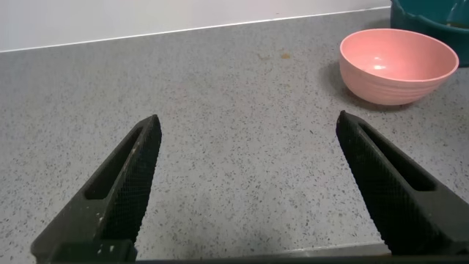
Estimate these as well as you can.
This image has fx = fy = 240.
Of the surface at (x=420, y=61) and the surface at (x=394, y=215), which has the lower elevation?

The surface at (x=420, y=61) is lower.

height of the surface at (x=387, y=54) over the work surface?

Its height is 1.5 inches.

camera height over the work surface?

It's 9.8 inches up.

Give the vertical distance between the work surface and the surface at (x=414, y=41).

It's 2.5 inches up.

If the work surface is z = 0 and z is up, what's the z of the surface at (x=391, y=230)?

Its height is 6.5 inches.

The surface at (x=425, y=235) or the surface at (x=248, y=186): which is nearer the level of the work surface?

The surface at (x=248, y=186) is lower.

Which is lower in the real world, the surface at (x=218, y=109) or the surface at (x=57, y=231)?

It's the surface at (x=218, y=109).

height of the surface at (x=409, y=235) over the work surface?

It's 6.8 inches up.

